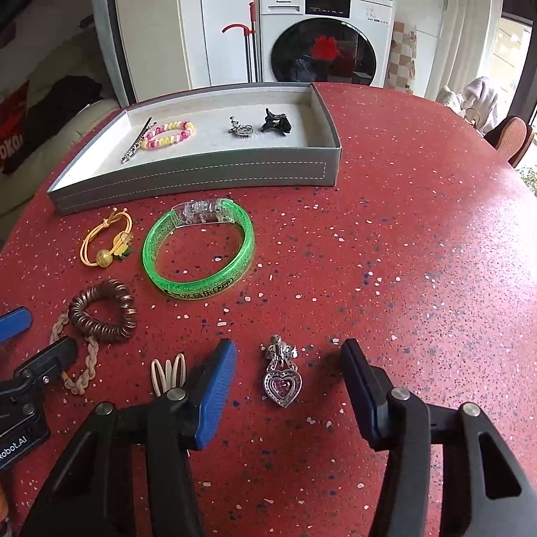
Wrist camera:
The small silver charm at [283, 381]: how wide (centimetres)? roughly 1.5cm
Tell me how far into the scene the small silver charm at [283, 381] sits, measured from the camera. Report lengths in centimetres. Its depth is about 11.6cm.
